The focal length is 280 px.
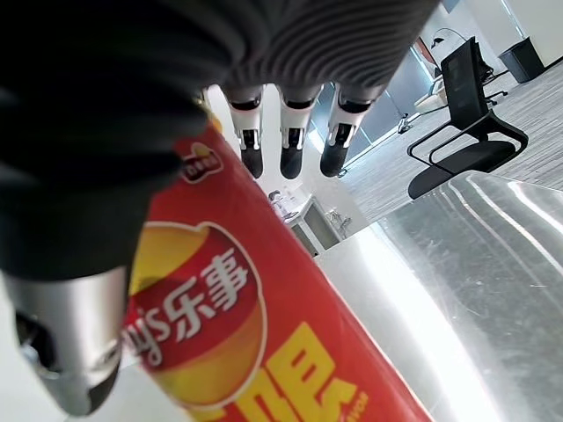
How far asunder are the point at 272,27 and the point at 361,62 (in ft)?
0.096

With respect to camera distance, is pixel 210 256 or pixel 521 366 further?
pixel 521 366

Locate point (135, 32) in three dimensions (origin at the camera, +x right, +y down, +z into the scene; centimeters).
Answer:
(-1.9, -2.8, 4.1)

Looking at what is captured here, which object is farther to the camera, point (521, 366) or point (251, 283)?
point (521, 366)

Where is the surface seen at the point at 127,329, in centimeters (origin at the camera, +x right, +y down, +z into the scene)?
(-3.6, 2.7, 7.1)

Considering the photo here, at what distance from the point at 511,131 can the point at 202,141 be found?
144.8cm

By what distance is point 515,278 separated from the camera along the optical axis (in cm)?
19.9

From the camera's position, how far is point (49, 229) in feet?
0.147

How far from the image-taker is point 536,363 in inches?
5.77

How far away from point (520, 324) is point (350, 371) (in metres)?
0.166

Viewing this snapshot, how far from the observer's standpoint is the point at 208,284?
73 millimetres

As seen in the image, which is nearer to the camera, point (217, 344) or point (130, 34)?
point (130, 34)

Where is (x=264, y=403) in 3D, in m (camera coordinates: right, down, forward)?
(-0.001, 0.044, 0.069)

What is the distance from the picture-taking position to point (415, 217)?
37.9 centimetres

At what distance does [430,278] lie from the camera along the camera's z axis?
260 mm

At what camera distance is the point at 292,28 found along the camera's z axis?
0.061 m

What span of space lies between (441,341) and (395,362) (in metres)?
0.035

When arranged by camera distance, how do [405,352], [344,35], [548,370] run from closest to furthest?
[344,35]
[548,370]
[405,352]

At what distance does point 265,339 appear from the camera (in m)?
0.071

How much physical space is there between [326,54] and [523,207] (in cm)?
28.6

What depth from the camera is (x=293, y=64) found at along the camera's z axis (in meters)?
0.072

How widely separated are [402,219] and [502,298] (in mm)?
219

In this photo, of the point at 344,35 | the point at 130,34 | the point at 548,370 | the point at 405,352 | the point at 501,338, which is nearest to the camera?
the point at 130,34
